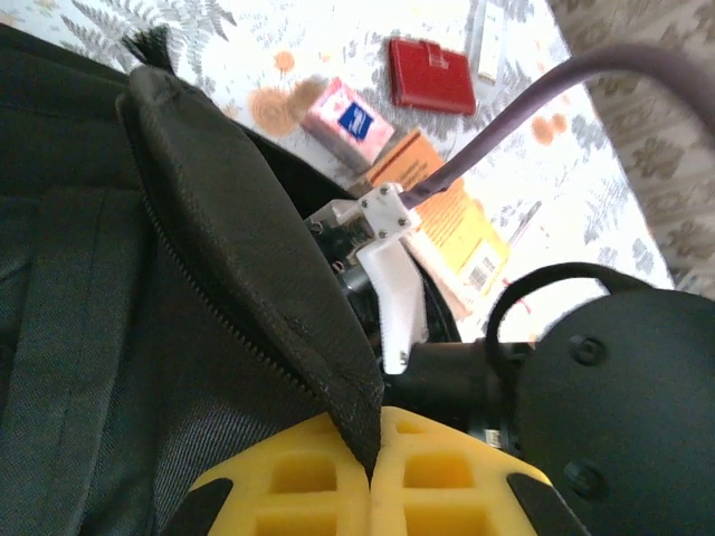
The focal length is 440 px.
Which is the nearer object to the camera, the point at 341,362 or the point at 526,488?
the point at 526,488

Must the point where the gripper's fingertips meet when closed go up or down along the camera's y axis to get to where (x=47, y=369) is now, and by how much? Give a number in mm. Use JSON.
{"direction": "down", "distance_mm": 23}

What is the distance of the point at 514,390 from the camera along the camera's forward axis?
0.165 metres

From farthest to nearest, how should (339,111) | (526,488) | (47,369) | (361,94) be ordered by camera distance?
(361,94) > (339,111) > (47,369) > (526,488)

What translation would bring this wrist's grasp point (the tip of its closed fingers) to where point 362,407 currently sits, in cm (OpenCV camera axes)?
(-0.2, -0.9, -1.4)

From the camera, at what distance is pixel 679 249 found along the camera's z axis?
68.6 cm

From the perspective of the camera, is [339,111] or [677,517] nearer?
[677,517]

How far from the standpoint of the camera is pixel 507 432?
160 millimetres

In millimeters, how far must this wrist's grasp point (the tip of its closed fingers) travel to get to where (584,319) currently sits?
56

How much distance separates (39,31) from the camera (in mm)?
322

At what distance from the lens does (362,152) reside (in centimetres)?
40.3

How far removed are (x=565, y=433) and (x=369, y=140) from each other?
35.1 centimetres

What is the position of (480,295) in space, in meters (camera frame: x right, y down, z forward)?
(0.123, 0.028, 0.449)

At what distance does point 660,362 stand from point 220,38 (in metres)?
0.418

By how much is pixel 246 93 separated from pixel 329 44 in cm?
11.1

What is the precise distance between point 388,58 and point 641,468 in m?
0.470

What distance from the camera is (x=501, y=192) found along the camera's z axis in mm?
519

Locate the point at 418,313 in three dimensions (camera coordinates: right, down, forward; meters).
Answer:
(0.027, 0.021, 0.204)

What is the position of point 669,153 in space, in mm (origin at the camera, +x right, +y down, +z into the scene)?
(457, -171, 638)

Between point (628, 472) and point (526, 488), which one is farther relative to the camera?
point (628, 472)

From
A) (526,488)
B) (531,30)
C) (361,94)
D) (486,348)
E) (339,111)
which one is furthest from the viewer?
(531,30)

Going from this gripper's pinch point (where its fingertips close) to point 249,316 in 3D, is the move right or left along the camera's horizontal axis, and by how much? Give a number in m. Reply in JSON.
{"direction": "left", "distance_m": 0.023}

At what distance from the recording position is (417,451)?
0.072 m

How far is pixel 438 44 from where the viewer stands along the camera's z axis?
1.600 feet

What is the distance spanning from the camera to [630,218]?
0.636 m

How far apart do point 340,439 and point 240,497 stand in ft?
0.067

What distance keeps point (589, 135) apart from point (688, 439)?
637 mm
